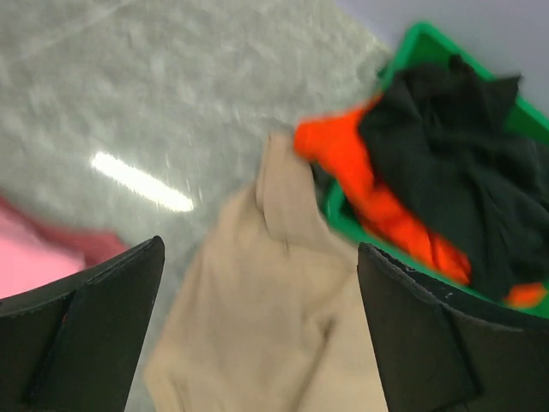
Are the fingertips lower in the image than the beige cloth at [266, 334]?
no

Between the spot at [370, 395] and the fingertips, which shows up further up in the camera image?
the fingertips

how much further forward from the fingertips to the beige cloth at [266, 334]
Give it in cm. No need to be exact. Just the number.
4

